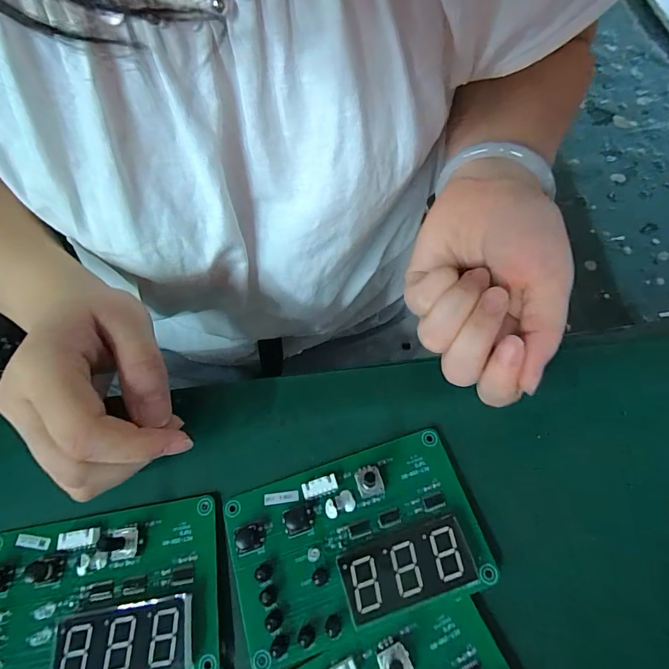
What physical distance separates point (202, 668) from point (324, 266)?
0.732 ft

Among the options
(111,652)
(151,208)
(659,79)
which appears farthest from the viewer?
(659,79)

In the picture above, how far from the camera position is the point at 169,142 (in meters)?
0.206

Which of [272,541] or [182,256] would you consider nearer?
[272,541]

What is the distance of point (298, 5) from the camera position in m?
0.173

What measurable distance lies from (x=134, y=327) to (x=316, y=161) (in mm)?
130

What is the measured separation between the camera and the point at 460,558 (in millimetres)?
182

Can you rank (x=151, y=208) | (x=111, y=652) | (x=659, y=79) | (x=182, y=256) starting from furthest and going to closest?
(x=659, y=79)
(x=182, y=256)
(x=151, y=208)
(x=111, y=652)

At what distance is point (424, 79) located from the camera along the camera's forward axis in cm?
21.0

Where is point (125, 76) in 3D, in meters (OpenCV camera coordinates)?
(-0.098, -0.121, 0.182)

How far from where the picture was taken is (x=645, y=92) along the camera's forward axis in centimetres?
78.6

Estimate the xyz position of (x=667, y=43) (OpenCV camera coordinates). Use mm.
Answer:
(670, -587, 804)

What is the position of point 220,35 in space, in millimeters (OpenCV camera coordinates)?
(-53, -137, 179)

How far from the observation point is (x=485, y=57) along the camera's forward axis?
215 millimetres

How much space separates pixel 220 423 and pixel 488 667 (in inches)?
6.71

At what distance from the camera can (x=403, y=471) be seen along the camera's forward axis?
0.208m

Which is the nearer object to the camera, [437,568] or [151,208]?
[437,568]

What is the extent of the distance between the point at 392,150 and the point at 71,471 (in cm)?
22.6

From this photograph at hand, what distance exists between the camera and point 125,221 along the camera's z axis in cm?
21.6

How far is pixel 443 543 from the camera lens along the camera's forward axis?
185 mm

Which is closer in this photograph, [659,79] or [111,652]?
[111,652]

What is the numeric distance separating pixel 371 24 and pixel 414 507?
0.234 metres

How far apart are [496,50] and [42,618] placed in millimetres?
362
